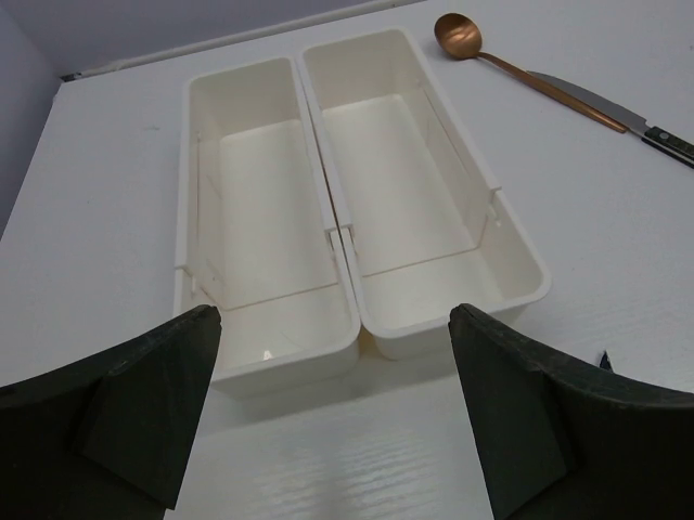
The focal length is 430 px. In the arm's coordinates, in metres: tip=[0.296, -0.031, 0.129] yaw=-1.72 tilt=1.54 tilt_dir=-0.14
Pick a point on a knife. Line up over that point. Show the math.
Knife: at (654, 135)
Spot straight below the gripper: (371, 417)
Offset right in the image ≈ 0.226 m
Offset up in the image ≈ 0.196 m
Image right, in the arm's axes = (cos(yaw), sin(yaw)) = (cos(-1.72), sin(-1.72)) = (-0.149, -0.989)
Image up, in the arm's axes = (-sin(yaw), cos(yaw)) = (0.989, -0.149)
Move = offset right * image right + offset up * image up = 0.226 * (-0.149, -0.989) + 0.196 * (0.989, -0.149) = (0.160, -0.253) m
Target = tip + move = (0.296, -0.031) + (0.160, -0.253) = (0.456, -0.284) m
Length of the move = sqrt(0.160^2 + (-0.253)^2) = 0.299 m
Already lined up (within 0.02 m)? 0.299 >= 0.02, so no
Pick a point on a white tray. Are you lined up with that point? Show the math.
White tray: at (435, 241)
Spot straight below the gripper: (371, 417)
Offset right in the image ≈ 0.050 m
Offset up in the image ≈ 0.117 m
Image right, in the arm's axes = (cos(yaw), sin(yaw)) = (cos(-1.72), sin(-1.72)) = (-0.149, -0.989)
Image up, in the arm's axes = (-sin(yaw), cos(yaw)) = (0.989, -0.149)
Move = offset right * image right + offset up * image up = 0.050 * (-0.149, -0.989) + 0.117 * (0.989, -0.149) = (0.108, -0.067) m
Target = tip + move = (0.296, -0.031) + (0.108, -0.067) = (0.404, -0.098) m
Length of the move = sqrt(0.108^2 + (-0.067)^2) = 0.127 m
Lined up (within 0.02 m)? 0.127 >= 0.02, so no
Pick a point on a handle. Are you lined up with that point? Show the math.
Handle: at (540, 86)
Spot straight below the gripper: (371, 417)
Offset right in the image ≈ 0.163 m
Offset up in the image ≈ 0.276 m
Image right, in the arm's axes = (cos(yaw), sin(yaw)) = (cos(-1.72), sin(-1.72)) = (-0.149, -0.989)
Image up, in the arm's axes = (-sin(yaw), cos(yaw)) = (0.989, -0.149)
Move = offset right * image right + offset up * image up = 0.163 * (-0.149, -0.989) + 0.276 * (0.989, -0.149) = (0.249, -0.202) m
Target = tip + move = (0.296, -0.031) + (0.249, -0.202) = (0.545, -0.233) m
Length of the move = sqrt(0.249^2 + (-0.202)^2) = 0.321 m
Lined up (within 0.02 m)? 0.321 >= 0.02, so no
